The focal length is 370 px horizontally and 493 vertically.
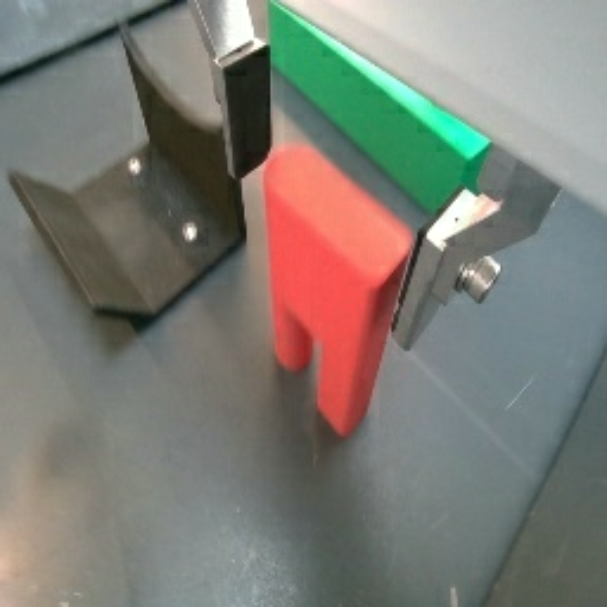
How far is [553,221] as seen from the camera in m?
0.281

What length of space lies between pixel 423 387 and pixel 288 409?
8.0 centimetres

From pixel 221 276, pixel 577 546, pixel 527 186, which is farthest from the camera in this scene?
pixel 221 276

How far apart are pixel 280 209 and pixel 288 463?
105mm

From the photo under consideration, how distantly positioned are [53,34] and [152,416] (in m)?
0.351

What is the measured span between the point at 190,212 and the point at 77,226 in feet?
0.247

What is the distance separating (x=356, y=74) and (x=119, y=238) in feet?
0.654

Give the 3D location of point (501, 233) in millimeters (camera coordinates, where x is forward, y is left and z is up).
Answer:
(95, -53, 14)

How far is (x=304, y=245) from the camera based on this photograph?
0.472 feet

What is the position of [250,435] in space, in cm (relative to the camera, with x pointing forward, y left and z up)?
(20.4, 2.5, -5.3)

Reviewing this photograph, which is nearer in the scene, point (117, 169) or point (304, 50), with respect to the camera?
point (117, 169)

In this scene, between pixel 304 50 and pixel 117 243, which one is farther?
pixel 304 50

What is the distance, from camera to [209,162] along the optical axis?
0.242 metres

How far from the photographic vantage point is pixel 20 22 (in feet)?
1.199

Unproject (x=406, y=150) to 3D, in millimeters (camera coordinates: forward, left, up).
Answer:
(276, -82, 87)

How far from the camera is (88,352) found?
226mm

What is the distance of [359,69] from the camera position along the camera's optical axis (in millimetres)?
283

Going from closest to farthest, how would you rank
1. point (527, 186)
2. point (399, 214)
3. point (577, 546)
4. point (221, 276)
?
point (527, 186) → point (577, 546) → point (221, 276) → point (399, 214)

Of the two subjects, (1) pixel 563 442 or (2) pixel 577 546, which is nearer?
(2) pixel 577 546

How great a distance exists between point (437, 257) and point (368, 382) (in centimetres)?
8.1

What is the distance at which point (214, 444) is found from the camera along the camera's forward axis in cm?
20.1

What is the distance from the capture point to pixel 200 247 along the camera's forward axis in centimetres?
25.7

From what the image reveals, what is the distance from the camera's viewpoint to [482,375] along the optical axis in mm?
221
